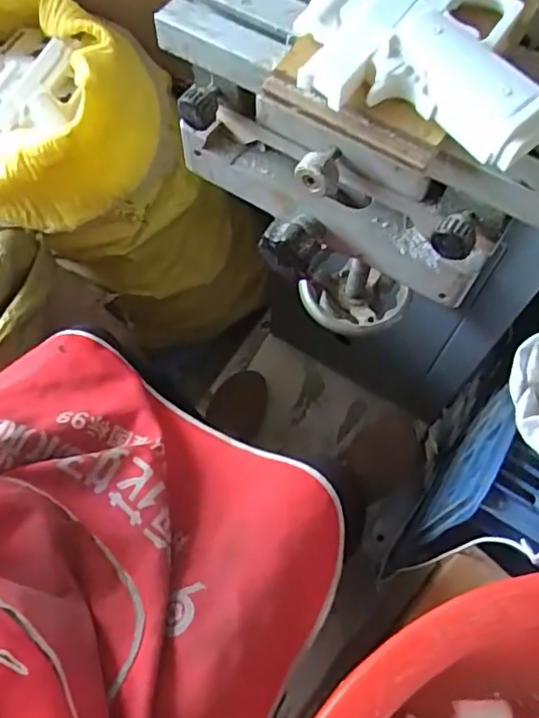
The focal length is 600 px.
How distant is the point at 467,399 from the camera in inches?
39.57

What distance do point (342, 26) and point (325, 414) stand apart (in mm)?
804

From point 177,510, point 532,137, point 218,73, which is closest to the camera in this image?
point 532,137

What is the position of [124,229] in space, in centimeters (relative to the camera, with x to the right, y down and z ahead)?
(-19.5, -17.3, 79.6)

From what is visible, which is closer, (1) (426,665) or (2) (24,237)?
(1) (426,665)

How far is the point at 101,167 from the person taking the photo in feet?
2.182

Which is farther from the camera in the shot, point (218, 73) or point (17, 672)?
point (218, 73)

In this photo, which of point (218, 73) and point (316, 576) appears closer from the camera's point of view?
point (218, 73)

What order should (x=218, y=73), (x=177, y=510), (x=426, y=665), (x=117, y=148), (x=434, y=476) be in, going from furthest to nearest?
(x=434, y=476) → (x=117, y=148) → (x=177, y=510) → (x=426, y=665) → (x=218, y=73)

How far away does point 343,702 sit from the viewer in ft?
1.370

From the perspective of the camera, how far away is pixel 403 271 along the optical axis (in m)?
0.342

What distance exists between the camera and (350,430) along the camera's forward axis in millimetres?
1028

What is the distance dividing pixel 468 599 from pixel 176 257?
0.635m

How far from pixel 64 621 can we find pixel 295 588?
173mm

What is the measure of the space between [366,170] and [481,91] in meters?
0.077

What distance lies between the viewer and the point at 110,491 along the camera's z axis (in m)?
0.522

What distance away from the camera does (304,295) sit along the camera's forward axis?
60.6cm

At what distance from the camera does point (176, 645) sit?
43.6 cm

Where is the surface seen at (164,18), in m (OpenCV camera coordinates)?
(-0.056, -0.182, 0.317)

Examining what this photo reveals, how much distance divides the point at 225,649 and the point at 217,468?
6.46 inches

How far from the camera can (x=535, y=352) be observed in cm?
51.4

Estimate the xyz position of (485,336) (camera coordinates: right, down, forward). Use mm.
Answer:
(264, -28, 735)
